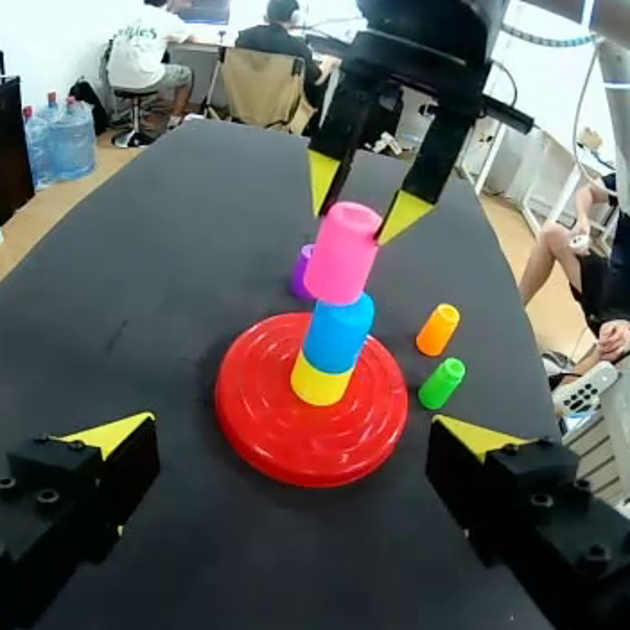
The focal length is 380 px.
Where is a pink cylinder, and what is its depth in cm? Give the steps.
Location: (343, 255)
Opposite edges: (328, 302), (360, 205)
Size in the image = sqrt((360 - 328)**2 + (302 - 205)**2) = 102 px
Real size ~ 6.2 cm
Distance from the camera = focal length * real size / size in the image = 380 * 6.2 / 102 = 23.1 cm
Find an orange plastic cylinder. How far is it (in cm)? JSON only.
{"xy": [440, 327], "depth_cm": 36.9}
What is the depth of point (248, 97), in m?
1.99
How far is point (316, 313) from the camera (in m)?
0.26
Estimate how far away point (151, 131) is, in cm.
254.9
